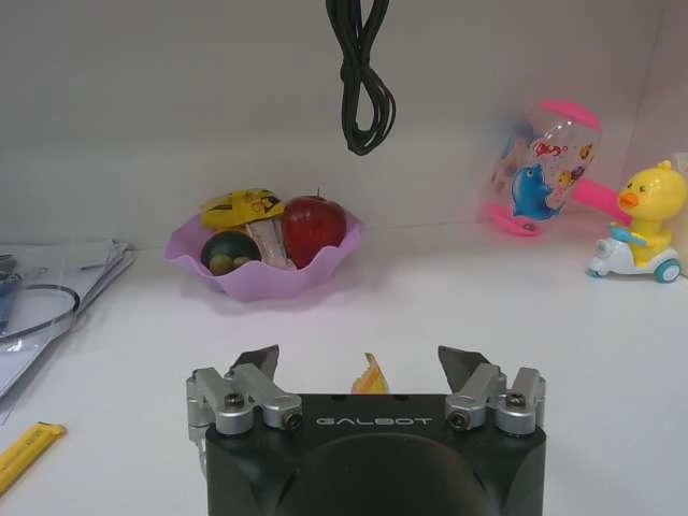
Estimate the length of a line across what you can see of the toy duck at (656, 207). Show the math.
Real size ≈ 8.7 cm
Edge pixels: (646, 169), (667, 248)
Apparent size = √((667 - 646)² + (248 - 169)²) = 82 px
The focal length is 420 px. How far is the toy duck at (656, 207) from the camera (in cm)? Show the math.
Depth = focal length · real size / apparent size = 420 · 8.7 / 82 = 44.6 cm
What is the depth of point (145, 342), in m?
0.376
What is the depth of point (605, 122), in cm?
59.6
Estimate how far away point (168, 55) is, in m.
0.485
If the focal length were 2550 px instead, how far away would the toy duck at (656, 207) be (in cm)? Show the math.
Depth = focal length · real size / apparent size = 2550 · 8.7 / 82 = 270.5 cm
